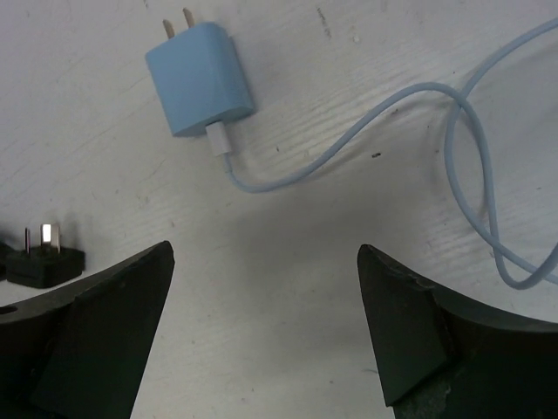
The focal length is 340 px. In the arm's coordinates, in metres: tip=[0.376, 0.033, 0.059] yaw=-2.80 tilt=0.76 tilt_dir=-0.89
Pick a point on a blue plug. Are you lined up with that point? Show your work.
Blue plug: at (200, 78)
Where the gripper would land if lowered vertically: (292, 230)
Offset right in the image ≈ -0.039 m
Offset up in the image ≈ 0.078 m
Image right, in the arm's axes = (cos(yaw), sin(yaw)) = (cos(-2.80), sin(-2.80)) = (-0.942, -0.335)
Image up, in the arm's axes = (-sin(yaw), cos(yaw)) = (0.335, -0.942)
Move = offset right × image right + offset up × image up = -0.039 × (-0.942, -0.335) + 0.078 × (0.335, -0.942) = (0.063, -0.060) m
New position = tip + move = (0.376, 0.033) + (0.063, -0.060) = (0.439, -0.027) m
Distance to move = √(0.063² + (-0.060)²) = 0.087 m
Lined up (within 0.02 m)? 0.087 ≥ 0.02, so no
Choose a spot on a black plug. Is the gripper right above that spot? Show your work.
Black plug: at (44, 257)
Where the gripper would land if lowered vertically: (292, 230)
Offset right in the image ≈ -0.157 m
Offset up in the image ≈ -0.025 m
Image right, in the arm's axes = (cos(yaw), sin(yaw)) = (cos(-2.80), sin(-2.80)) = (-0.942, -0.335)
Image up, in the arm's axes = (-sin(yaw), cos(yaw)) = (0.335, -0.942)
Move = offset right × image right + offset up × image up = -0.157 × (-0.942, -0.335) + (-0.025) × (0.335, -0.942) = (0.140, 0.076) m
New position = tip + move = (0.376, 0.033) + (0.140, 0.076) = (0.516, 0.109) m
Distance to move = √(0.140² + 0.076²) = 0.159 m
Lined up (within 0.02 m)? 0.159 ≥ 0.02, so no
